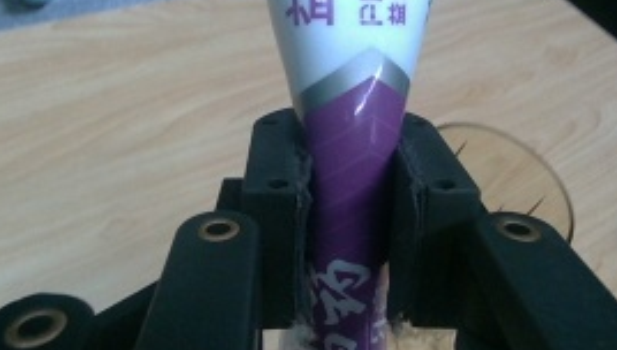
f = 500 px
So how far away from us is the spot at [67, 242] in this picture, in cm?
27.9 centimeters
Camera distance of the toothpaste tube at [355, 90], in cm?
8.4 centimeters
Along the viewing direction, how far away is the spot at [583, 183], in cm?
37.8 centimeters
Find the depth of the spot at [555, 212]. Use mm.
235 millimeters
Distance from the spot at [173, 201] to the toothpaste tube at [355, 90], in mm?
241 millimeters
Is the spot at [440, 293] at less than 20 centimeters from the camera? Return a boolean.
true
